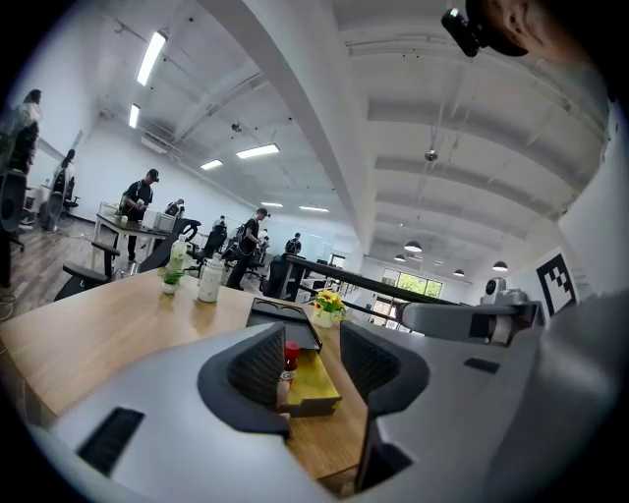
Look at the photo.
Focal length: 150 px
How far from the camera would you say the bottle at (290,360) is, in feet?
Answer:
0.8 ft
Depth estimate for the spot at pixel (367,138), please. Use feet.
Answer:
7.5 ft
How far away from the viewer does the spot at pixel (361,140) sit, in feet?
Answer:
6.8 ft
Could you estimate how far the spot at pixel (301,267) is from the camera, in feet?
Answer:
4.5 ft
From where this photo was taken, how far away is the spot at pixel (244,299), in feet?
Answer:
2.2 ft
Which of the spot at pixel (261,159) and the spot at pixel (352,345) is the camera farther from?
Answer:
the spot at pixel (261,159)
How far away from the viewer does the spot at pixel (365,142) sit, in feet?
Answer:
7.5 ft
